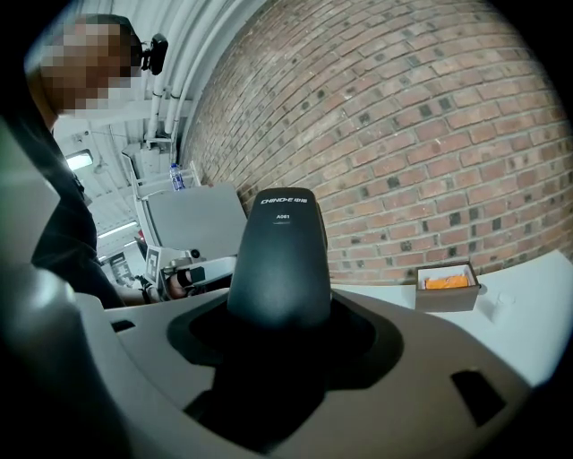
**Question:** Is the camera closer to the spot at pixel (205, 142) than to the handset seen at (281, 255)? Return a boolean.
**Answer:** false

**Question:** The handset seen at (281, 255) and the spot at pixel (173, 229): distance? Tell me briefly.
**Answer:** Roughly 0.687 meters in a straight line.

**Question:** distance camera the spot at pixel (170, 222)
Tell me briefly.
**Answer:** It's 0.531 meters away.

**Question:** how far is it the spot at pixel (170, 222) to the spot at pixel (261, 173)
Tell me briefly.
**Answer:** Roughly 0.544 meters in a straight line.

**Question:** Would you say the spot at pixel (385, 169) or the spot at pixel (261, 173) is farther from the camera? Tell me briefly.
**Answer:** The farther one is the spot at pixel (261, 173).

**Question:** which is nearer, the spot at pixel (267, 273) or the spot at pixel (389, 286)
Tell me briefly.
**Answer:** Pretty sure it's the spot at pixel (267, 273).

